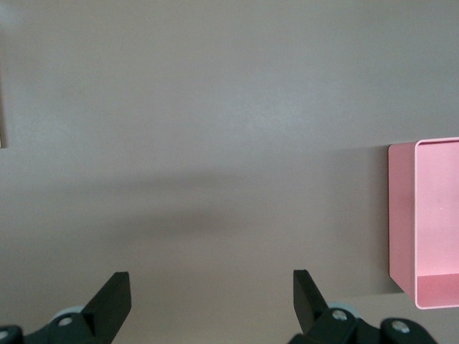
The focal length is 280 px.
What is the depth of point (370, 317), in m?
0.627
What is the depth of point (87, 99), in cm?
56.7
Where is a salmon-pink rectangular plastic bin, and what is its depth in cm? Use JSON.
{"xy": [424, 165], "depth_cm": 58.7}
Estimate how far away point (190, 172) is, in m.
0.586
